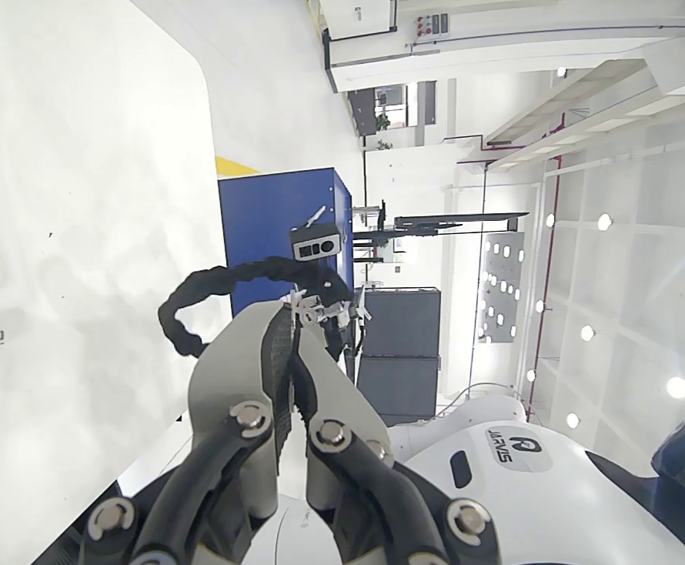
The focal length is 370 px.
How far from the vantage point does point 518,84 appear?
7001 mm

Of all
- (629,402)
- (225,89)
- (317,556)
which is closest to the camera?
(317,556)

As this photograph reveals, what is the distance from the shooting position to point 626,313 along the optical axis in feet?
17.401

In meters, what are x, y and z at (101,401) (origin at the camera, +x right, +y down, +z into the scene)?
(-0.278, 0.134, 0.377)

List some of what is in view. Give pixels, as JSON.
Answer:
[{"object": "key", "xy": [305, 309]}]

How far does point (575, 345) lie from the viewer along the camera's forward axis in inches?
242.16

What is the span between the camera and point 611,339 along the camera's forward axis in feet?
17.990

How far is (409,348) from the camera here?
4.176 metres

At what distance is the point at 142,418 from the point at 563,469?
1.684ft

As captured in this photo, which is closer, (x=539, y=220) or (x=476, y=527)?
(x=476, y=527)

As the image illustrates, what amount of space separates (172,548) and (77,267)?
40.6cm

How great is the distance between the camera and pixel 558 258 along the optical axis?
272.21 inches

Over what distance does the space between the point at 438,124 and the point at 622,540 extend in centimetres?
789.3

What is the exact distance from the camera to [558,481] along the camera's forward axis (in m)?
0.376

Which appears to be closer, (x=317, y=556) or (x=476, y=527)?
(x=476, y=527)

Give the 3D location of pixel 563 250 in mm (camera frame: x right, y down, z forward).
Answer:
(3755, -525, 6792)

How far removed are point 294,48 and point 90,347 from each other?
14.342ft

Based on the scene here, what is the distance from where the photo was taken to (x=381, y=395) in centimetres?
419.0
